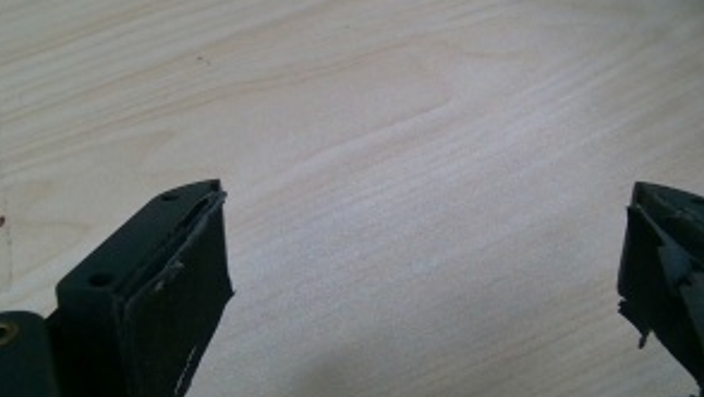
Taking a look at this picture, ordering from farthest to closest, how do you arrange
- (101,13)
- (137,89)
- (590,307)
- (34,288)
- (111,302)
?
(101,13) → (137,89) → (34,288) → (590,307) → (111,302)

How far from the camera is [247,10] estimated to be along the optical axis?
191 mm

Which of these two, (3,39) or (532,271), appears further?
(3,39)

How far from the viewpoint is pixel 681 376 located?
118mm

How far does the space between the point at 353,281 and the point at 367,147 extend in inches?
1.66

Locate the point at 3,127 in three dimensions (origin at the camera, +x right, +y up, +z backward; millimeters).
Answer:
(-118, 24, -181)

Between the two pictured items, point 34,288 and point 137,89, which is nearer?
point 34,288

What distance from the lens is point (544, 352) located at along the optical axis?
0.124 meters

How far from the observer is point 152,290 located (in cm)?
7.2

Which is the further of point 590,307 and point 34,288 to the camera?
point 34,288

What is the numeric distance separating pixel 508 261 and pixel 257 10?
0.127 metres

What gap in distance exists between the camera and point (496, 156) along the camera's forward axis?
150 millimetres

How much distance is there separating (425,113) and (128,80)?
0.104 metres

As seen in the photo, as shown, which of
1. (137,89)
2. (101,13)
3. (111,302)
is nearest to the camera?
(111,302)

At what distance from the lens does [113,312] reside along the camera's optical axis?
0.215ft

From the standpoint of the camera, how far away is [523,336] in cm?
12.7

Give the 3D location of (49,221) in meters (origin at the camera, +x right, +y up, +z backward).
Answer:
(-0.091, -0.007, -0.161)

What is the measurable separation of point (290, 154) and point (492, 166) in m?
0.060

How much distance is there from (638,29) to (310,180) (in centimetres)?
11.8

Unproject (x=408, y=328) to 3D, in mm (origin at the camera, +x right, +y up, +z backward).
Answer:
(14, -33, -132)

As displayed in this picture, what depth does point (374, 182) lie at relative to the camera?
152 millimetres

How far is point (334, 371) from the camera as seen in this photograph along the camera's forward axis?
12.9cm
